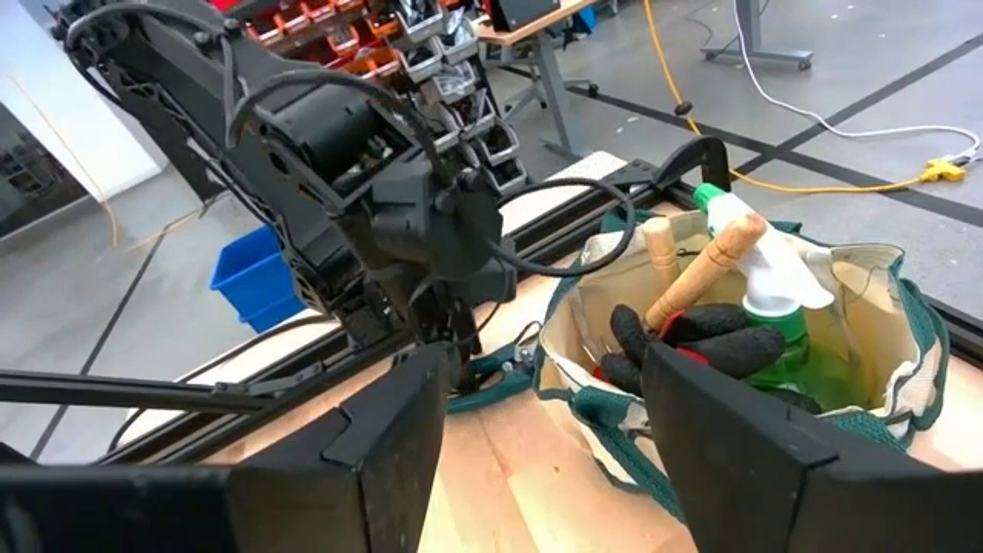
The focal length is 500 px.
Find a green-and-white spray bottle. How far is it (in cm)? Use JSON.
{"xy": [810, 370], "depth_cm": 27.6}
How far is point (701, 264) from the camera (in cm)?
25.1
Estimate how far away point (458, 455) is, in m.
0.408
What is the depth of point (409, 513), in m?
0.079
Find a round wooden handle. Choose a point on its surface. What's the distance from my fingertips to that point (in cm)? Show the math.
Where the fingertips would meet: at (542, 363), depth ≈ 10.9 cm
Round wooden handle: at (734, 240), depth ≈ 23.3 cm
Forward = object depth - fingertip depth = 23.3 - 10.9 = 12.4 cm
Right of the fingertips ≈ 10.3 cm
Down from the fingertips ≈ -3.7 cm
Straight-line distance = √(forward² + right² + down²) = √(12.4² + 10.3² + (-3.7)²) = 16.5 cm
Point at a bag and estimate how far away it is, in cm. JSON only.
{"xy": [879, 324], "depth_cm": 22.8}
